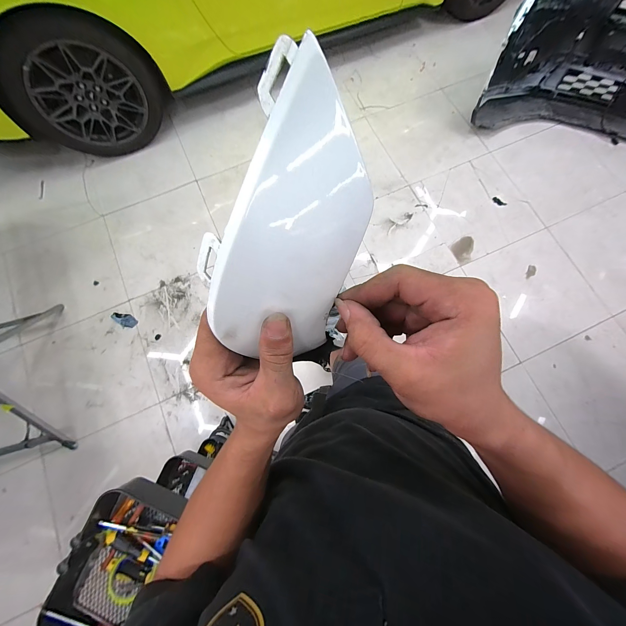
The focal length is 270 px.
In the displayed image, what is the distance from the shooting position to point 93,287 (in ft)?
5.210

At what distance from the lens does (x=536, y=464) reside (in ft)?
0.606

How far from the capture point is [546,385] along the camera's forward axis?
1406 mm

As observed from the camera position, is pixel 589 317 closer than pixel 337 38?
Yes

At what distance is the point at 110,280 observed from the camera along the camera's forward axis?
163.3 cm

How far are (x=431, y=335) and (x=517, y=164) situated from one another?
231.0 centimetres

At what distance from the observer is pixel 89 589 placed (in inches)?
25.54

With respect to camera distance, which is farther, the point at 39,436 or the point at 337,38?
the point at 337,38

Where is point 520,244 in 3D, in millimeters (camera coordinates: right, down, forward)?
(1232, -408, 1602)

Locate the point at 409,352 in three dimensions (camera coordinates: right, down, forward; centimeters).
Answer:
(5.5, 2.3, 15.6)

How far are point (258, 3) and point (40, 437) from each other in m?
2.783

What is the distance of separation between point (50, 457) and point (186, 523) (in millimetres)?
1726

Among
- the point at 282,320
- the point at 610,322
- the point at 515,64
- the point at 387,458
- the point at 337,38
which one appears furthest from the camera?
the point at 337,38

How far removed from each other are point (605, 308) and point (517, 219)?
0.689 m

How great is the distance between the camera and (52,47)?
1179 millimetres

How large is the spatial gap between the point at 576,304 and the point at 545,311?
19.3 centimetres

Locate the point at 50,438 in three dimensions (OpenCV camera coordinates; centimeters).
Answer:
(-130.5, 62.1, 134.3)

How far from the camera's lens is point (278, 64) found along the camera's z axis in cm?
11.3

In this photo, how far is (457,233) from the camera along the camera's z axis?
1635mm

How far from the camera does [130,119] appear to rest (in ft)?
5.314

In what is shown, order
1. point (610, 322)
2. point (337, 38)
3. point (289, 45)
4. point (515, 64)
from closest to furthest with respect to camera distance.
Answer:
point (289, 45)
point (610, 322)
point (515, 64)
point (337, 38)

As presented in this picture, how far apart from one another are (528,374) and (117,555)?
1.805m

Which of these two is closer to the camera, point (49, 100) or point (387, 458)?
point (387, 458)
